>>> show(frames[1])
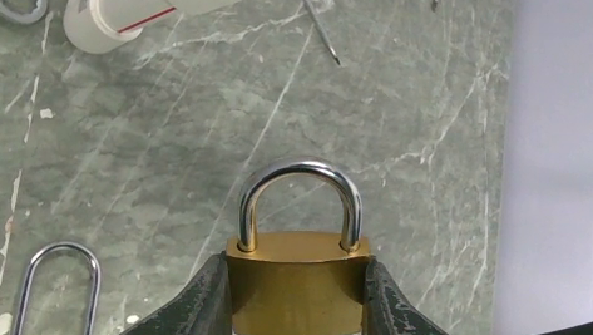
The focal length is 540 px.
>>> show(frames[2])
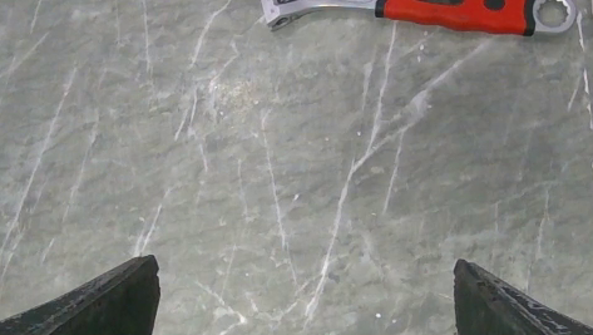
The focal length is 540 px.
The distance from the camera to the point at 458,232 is 356 mm.
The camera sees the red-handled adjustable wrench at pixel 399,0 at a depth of 379 mm.
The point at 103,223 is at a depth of 406 mm.
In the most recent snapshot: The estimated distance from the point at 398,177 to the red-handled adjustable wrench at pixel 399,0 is 122 mm.
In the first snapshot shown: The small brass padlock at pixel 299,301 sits 129 mm from the camera.
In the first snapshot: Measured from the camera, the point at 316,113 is 495 mm away.
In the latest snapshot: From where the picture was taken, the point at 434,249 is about 357 mm away.
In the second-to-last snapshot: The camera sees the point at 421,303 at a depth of 593 mm.
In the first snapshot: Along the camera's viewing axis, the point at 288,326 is 131 mm out.
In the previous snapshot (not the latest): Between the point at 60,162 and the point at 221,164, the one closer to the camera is the point at 60,162.
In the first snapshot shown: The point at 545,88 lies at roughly 783 mm from the camera.
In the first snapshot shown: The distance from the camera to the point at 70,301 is 338 mm.
